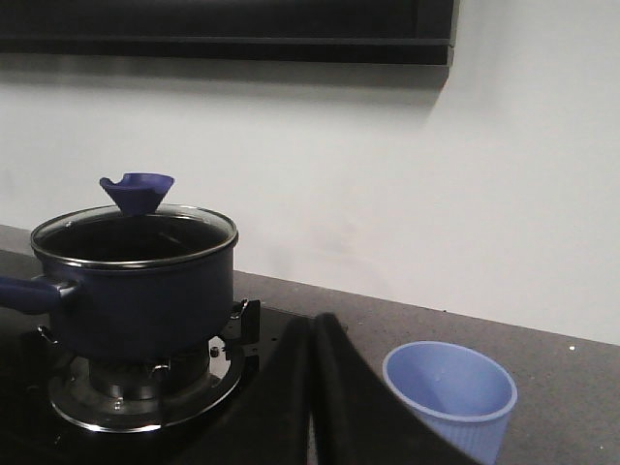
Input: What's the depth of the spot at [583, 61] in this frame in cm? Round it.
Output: 50
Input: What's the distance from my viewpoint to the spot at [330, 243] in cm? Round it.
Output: 66
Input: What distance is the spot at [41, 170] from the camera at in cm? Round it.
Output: 83
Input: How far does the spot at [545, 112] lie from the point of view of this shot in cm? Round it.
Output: 52
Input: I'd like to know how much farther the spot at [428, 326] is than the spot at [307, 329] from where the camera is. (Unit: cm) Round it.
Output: 47
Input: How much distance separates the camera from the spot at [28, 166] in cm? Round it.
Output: 83
